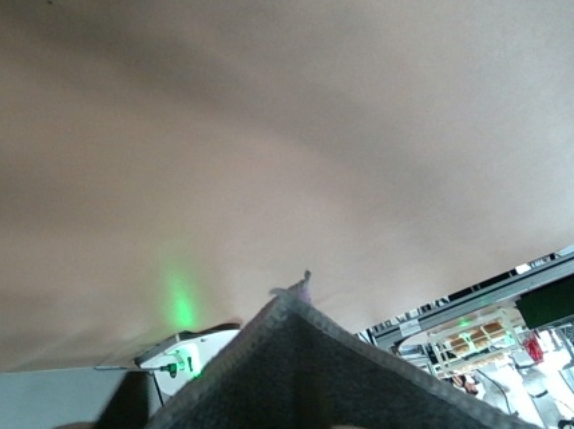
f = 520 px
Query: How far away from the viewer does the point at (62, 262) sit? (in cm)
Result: 50.4 cm or so.
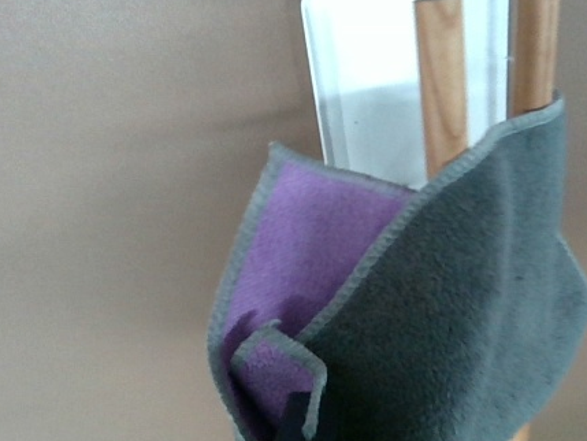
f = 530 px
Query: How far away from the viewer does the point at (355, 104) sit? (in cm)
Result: 29.1 cm or so.
